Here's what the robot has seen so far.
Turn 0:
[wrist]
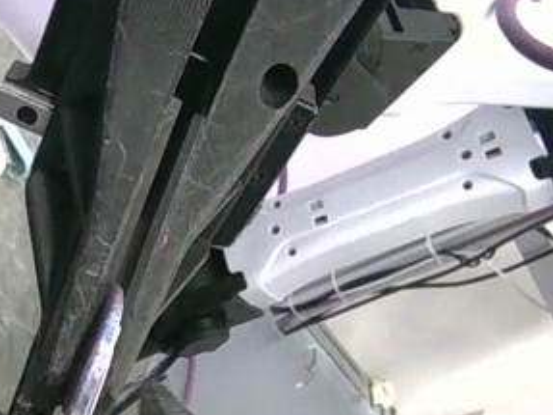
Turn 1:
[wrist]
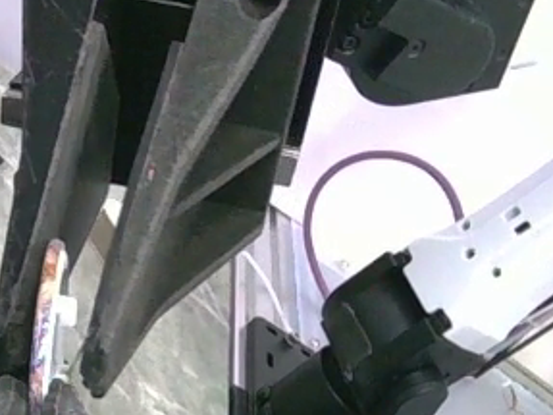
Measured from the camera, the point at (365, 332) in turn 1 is 52.2 centimeters away.
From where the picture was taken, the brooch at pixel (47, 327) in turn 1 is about 14.1 centimeters away.
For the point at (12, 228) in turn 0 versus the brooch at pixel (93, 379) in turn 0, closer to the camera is the brooch at pixel (93, 379) in turn 0.
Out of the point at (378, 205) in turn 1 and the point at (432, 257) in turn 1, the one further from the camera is the point at (378, 205) in turn 1.
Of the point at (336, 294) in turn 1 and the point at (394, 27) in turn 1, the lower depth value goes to the point at (394, 27) in turn 1.
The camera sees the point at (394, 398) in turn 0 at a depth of 116.0 centimeters.
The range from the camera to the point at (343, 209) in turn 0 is 55.4 centimeters.
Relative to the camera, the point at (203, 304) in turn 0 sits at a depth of 56.8 centimeters.
